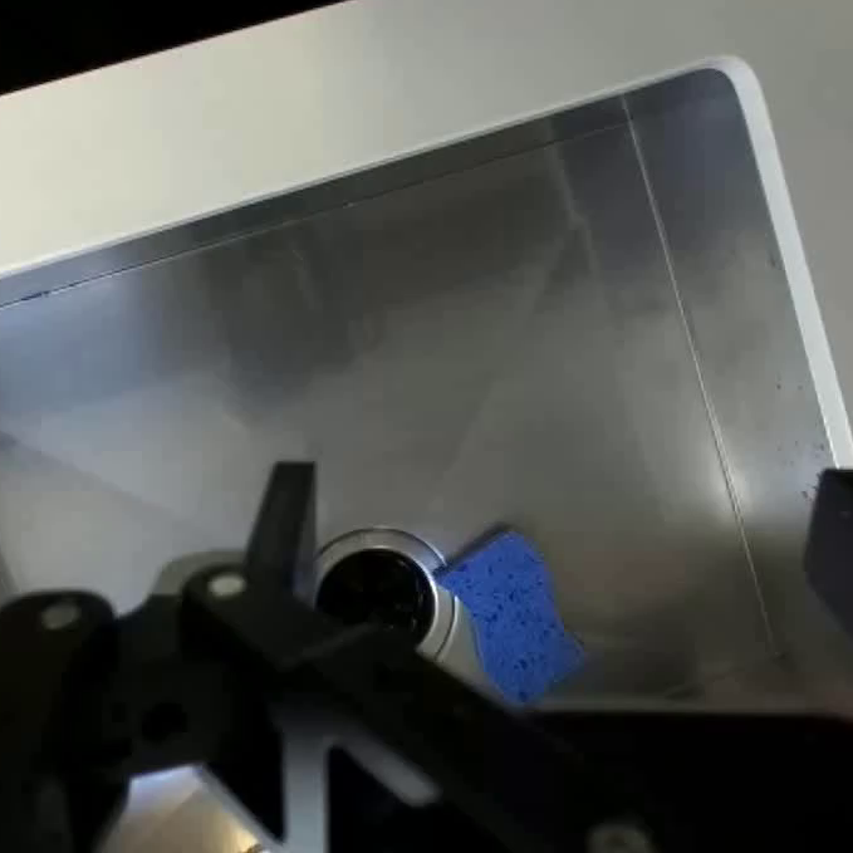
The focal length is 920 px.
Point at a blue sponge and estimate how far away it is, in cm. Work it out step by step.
Location: (498, 578)
Edges: (476, 544), (550, 686)
Size in the image = sqrt((550 - 476)^2 + (686 - 544)^2) = 160 px
Physical size ≈ 11.8 cm
Depth = focal length * physical size / size in the image = 920 * 11.8 / 160 = 67.8 cm
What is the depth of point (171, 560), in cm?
64.5
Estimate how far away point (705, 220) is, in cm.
60.8
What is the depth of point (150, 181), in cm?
46.6
